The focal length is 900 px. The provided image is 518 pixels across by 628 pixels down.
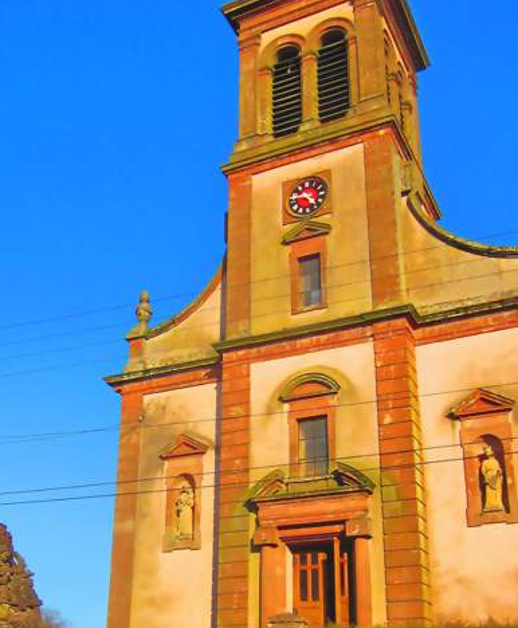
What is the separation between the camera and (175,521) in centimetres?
2222

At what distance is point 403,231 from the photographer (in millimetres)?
22787

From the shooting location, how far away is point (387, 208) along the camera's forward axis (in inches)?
890

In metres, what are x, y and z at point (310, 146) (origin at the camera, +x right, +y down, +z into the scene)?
(1.39, -4.50, 24.51)

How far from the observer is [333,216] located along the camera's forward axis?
23.4 meters

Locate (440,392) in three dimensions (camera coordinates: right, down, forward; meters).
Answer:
(4.10, 1.78, 20.43)

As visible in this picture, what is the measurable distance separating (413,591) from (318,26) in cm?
1627

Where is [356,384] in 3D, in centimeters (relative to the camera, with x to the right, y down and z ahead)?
(226, 164, 2095)

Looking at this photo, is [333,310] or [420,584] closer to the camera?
[420,584]

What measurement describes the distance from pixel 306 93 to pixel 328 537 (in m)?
12.6

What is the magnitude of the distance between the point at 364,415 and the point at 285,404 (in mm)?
2103

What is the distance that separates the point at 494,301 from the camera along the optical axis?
2049cm

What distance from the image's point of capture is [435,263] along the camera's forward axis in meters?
22.0

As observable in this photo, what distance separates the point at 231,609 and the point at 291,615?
7253 mm

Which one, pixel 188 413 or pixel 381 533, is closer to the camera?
pixel 381 533

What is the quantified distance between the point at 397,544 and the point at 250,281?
27.1 ft

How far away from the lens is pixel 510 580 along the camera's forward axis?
1798 centimetres

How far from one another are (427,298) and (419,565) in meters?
6.49

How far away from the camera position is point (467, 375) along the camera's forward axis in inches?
800

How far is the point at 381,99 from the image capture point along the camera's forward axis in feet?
78.6

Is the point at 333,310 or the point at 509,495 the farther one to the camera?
the point at 333,310
